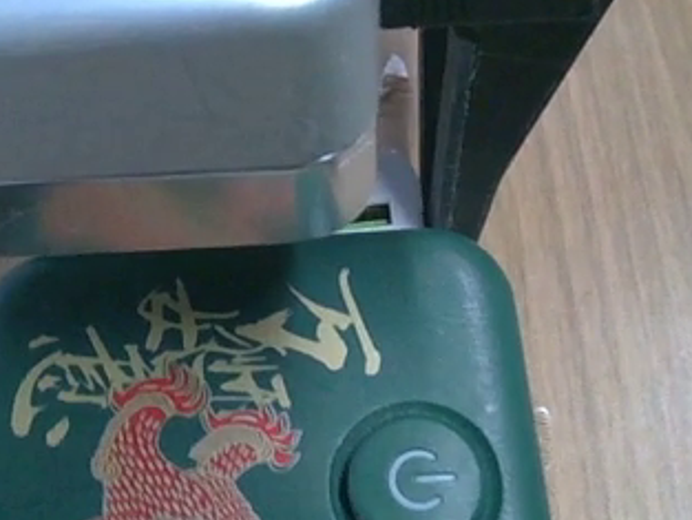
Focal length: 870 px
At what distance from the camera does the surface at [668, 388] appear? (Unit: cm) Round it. The depth is 17 cm.
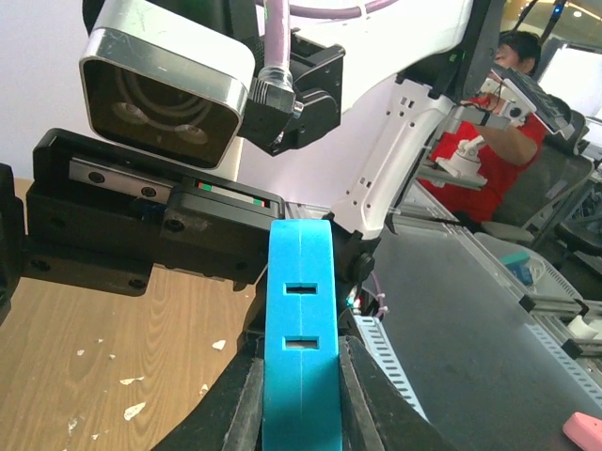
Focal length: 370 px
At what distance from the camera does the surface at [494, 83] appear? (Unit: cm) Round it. The depth is 79 cm.
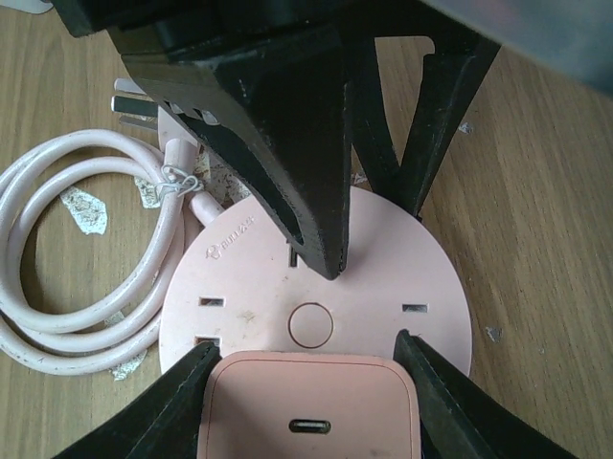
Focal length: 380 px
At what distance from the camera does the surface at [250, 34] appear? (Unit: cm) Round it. The depth is 6 cm.
